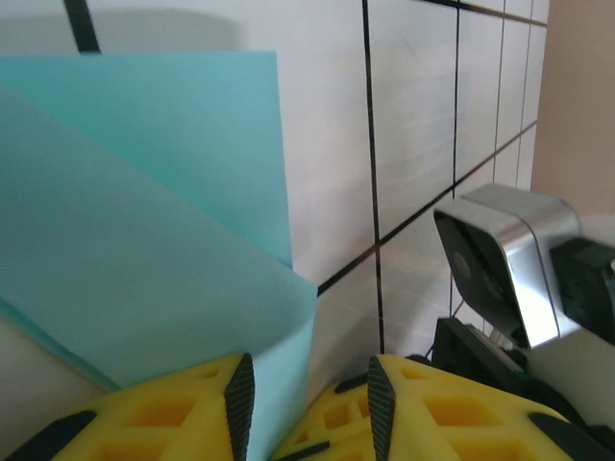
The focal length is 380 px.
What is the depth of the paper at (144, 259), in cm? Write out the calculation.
Physical size ≈ 4.0 cm
Opposite edges: (77, 367), (183, 197)
Size in the image = √((183 − 77)² + (367 − 197)²) = 200 px
Depth = focal length × physical size ÷ size in the image = 380 × 4.0 ÷ 200 = 7.6 cm
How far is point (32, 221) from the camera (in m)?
0.063
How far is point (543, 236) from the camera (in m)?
0.097
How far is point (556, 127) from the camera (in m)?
0.489
